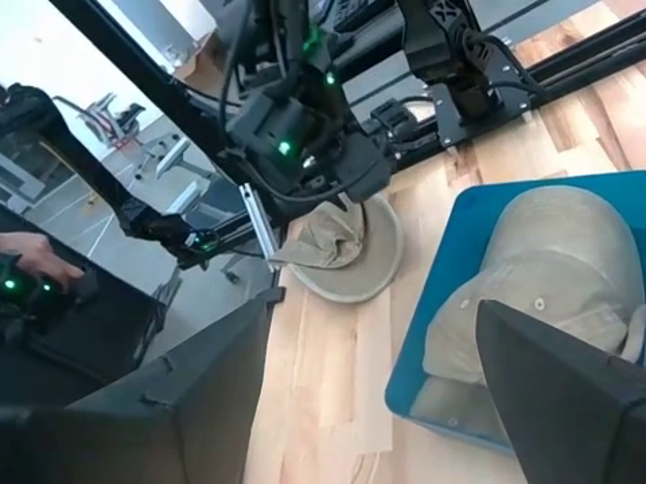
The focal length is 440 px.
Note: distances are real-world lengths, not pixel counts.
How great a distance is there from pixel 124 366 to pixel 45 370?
0.427 m

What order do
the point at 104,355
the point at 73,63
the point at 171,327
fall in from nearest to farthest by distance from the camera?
the point at 104,355
the point at 171,327
the point at 73,63

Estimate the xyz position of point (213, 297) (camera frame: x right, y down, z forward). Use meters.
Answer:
(-0.615, 0.315, 2.469)

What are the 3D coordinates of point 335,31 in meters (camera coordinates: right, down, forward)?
(0.030, -0.487, 1.009)

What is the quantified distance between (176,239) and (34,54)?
5025mm

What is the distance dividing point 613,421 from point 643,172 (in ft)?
1.339

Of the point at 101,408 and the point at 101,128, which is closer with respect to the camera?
the point at 101,408

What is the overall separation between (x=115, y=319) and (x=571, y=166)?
2.456 meters

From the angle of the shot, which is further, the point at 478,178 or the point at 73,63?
the point at 73,63

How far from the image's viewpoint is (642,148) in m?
0.453

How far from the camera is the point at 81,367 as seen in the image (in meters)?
2.108

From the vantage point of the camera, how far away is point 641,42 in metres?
0.526

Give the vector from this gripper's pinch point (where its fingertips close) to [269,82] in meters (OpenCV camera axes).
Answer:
(-0.057, -0.151, 0.252)

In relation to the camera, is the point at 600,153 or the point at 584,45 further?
the point at 584,45

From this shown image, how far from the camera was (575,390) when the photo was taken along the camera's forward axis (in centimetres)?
6.9

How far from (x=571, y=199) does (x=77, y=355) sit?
2310mm

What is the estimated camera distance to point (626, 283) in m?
0.319

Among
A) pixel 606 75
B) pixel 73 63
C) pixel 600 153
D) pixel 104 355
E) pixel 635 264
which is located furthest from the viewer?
pixel 73 63

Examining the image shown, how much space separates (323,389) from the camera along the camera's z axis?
51.0cm

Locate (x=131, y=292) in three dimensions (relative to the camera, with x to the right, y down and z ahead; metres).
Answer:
(-1.141, 0.302, 2.620)

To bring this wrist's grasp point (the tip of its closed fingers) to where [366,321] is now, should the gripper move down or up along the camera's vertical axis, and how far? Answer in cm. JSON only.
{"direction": "down", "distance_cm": 7.9}

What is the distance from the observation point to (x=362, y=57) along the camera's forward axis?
933 millimetres

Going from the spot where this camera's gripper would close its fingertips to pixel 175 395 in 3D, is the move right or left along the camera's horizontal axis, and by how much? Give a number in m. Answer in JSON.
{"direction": "left", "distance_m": 0.034}

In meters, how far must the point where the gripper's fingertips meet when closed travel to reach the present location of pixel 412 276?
0.438

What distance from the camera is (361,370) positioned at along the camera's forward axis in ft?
1.622

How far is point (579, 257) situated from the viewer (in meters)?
0.332

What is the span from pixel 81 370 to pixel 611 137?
7.592ft
